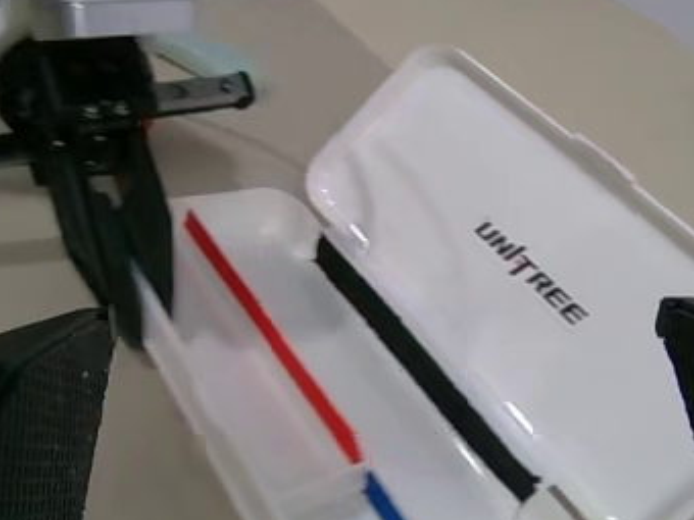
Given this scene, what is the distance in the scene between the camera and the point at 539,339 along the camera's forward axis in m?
0.307

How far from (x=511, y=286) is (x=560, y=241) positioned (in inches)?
1.01

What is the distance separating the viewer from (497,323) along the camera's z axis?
31.9cm

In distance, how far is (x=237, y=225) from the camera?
0.367m

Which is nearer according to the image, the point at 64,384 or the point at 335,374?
the point at 64,384

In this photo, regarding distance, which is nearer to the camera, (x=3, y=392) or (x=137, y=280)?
(x=3, y=392)

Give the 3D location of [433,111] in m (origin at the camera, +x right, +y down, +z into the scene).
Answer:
(0.039, -0.067, 0.368)

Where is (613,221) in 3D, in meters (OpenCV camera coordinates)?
(0.100, -0.015, 0.306)

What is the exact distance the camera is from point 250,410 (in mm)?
283

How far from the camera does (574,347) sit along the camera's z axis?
0.298 metres

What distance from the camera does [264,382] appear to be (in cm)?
29.6

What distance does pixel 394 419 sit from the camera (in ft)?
0.978

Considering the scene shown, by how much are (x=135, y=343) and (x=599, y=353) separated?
0.546ft

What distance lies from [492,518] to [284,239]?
160 millimetres

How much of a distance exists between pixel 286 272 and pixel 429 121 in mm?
94

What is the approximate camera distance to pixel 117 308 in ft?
0.943

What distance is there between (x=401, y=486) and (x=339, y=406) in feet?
0.125

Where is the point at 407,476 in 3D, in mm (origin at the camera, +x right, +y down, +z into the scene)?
(21, 74, 277)

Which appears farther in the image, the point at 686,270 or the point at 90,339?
the point at 686,270

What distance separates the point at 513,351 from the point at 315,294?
87mm

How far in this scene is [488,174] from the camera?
13.48 inches
